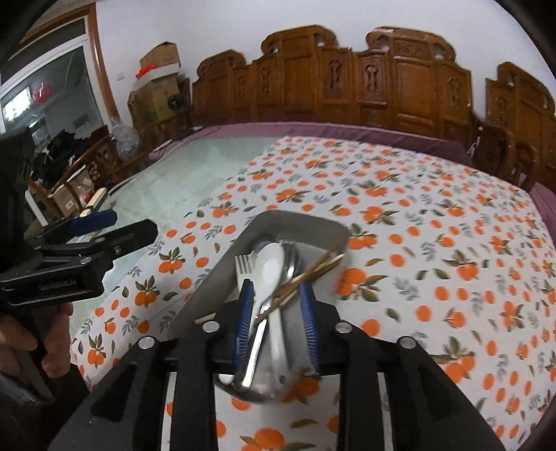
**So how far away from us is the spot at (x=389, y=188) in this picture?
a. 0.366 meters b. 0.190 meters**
a.

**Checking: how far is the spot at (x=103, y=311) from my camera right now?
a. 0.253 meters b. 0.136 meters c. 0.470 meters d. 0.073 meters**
a.

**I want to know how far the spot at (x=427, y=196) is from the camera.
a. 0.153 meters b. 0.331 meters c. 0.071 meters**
b.

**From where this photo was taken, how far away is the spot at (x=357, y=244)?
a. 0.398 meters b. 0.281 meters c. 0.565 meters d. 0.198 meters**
b.

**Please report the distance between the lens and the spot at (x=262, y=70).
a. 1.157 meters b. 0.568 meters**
a.

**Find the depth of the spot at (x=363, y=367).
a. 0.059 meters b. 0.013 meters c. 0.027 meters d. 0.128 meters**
a.

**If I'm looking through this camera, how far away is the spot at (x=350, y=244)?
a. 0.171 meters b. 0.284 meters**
b.

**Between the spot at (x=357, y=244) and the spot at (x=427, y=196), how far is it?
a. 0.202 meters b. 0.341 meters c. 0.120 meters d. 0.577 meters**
a.

